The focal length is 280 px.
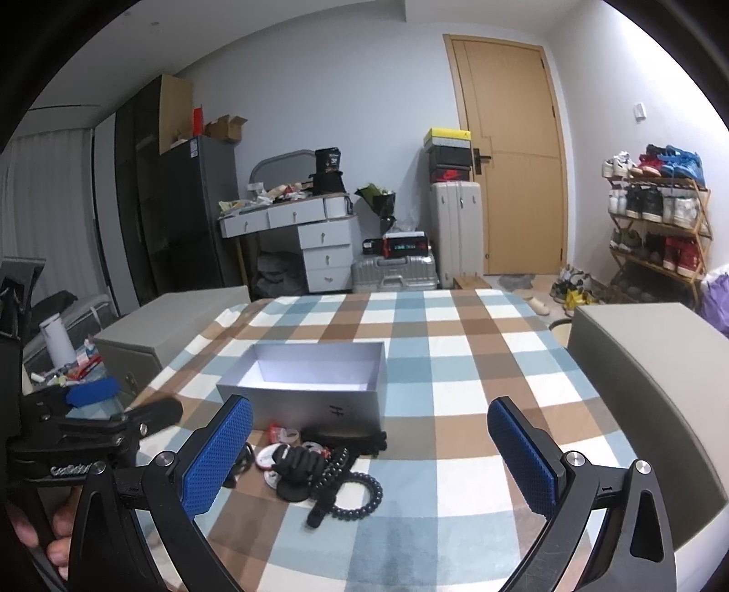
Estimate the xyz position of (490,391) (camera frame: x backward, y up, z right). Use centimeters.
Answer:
(-31.3, -9.2, 14.4)

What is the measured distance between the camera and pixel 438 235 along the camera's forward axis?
1603 millimetres

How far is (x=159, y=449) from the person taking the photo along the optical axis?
0.245 meters

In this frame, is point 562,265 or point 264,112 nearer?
point 264,112

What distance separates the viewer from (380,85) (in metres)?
1.618

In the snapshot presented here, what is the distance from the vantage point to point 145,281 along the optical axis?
205.0 centimetres

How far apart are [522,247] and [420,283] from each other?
45.63 inches

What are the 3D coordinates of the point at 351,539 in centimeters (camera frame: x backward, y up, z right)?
(-16.6, -17.3, -1.5)

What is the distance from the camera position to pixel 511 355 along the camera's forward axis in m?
0.379

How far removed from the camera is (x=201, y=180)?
1.568 m

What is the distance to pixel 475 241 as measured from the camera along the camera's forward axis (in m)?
1.574

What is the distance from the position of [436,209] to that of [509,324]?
130.2cm

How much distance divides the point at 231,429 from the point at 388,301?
55.7 cm

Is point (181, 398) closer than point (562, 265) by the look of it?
Yes

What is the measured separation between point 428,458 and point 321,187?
1755 millimetres

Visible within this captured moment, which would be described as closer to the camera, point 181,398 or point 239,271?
point 181,398

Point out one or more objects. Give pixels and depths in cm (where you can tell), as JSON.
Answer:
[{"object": "shoe rack", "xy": [656, 219]}, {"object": "dark spiral ring", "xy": [360, 494]}, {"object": "silver open-top box", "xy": [315, 401], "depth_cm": 26.1}]

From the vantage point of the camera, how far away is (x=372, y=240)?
1641mm
